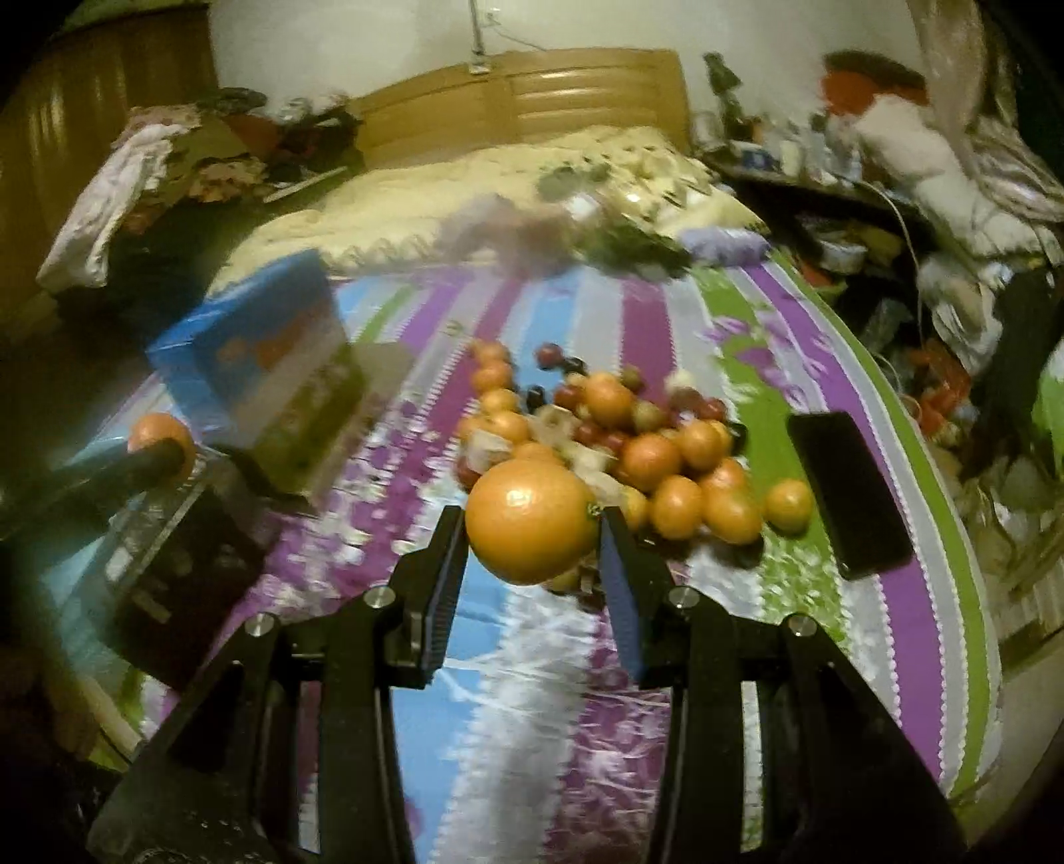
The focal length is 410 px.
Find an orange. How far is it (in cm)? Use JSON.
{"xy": [530, 511], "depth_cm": 10.8}
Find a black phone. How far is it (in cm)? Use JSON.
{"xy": [858, 511], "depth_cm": 23.1}
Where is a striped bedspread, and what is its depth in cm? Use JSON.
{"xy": [530, 751], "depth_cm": 17.1}
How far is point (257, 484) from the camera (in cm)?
28.8
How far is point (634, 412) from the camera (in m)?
0.320
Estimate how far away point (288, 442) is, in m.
0.313
